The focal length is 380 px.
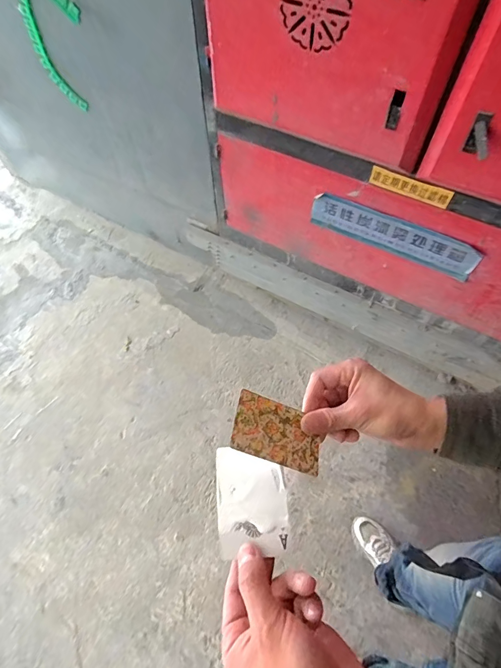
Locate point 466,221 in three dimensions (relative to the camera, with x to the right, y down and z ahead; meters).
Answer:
(0.523, -0.272, 0.928)

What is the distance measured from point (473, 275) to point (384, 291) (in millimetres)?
276

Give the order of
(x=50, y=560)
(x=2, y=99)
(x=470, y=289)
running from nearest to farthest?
(x=470, y=289) < (x=50, y=560) < (x=2, y=99)

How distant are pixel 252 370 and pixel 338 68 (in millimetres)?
1016

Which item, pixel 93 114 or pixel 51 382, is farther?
pixel 51 382

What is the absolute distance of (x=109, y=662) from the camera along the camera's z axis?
107.9cm

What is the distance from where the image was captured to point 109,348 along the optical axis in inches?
61.46

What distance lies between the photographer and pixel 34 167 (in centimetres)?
173.1

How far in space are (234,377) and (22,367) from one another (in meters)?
0.83

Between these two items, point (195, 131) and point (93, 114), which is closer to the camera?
point (195, 131)

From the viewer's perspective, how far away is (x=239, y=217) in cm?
132.6

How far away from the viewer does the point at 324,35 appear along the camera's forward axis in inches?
29.88

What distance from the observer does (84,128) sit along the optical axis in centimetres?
137.0

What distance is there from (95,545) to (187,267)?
110.7 centimetres

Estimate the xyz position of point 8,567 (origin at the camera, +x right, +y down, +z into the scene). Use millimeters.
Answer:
(-751, 726, 1188)

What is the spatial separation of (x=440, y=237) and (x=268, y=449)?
899 mm

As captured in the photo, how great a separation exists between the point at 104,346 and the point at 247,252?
2.277 feet

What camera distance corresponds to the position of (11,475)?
132.2 centimetres

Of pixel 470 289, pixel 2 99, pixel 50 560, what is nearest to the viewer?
pixel 470 289

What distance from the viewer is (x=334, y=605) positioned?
1.14 metres

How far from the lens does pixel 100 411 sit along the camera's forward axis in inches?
55.74

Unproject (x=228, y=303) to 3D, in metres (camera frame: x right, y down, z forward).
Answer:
(-0.093, -0.132, 1.650)

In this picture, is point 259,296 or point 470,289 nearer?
point 470,289
